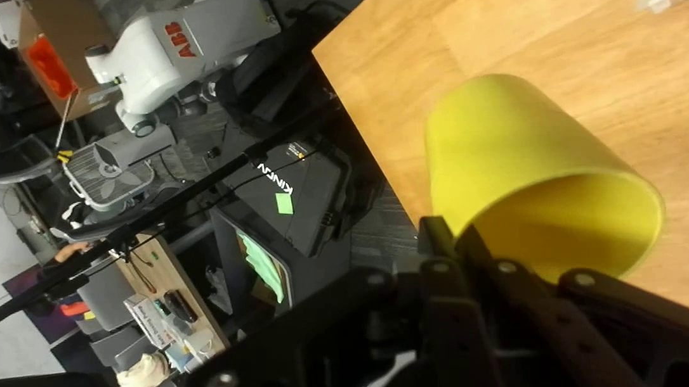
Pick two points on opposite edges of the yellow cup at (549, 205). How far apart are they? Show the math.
Physical span ≈ 10.0 cm
Edges: (434, 110), (627, 270)
Span in the image = sqrt((627 - 434)^2 + (270 - 110)^2) = 251 px
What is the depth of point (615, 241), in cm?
17.3
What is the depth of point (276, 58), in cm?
145.3
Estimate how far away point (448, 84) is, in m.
0.552
